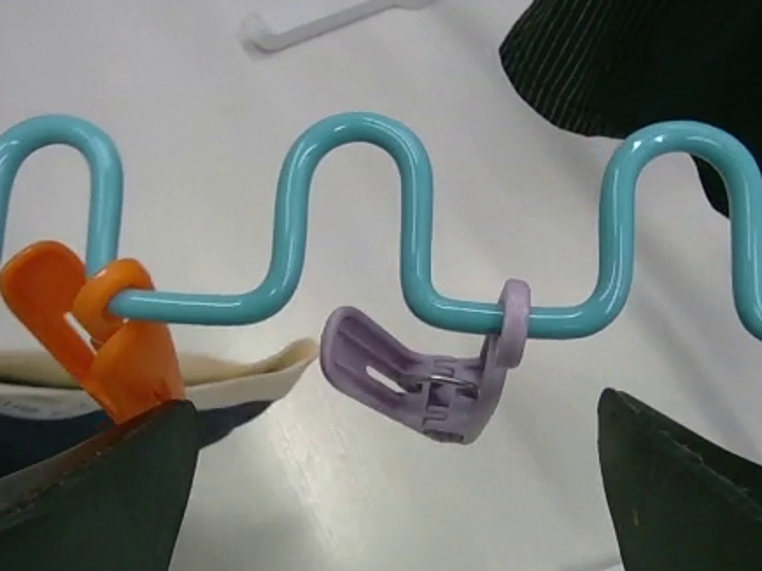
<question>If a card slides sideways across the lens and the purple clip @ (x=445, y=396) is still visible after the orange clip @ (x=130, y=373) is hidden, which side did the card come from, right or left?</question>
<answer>left</answer>
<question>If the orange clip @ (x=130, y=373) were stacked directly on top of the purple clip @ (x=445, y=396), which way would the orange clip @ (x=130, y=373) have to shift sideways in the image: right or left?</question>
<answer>right</answer>
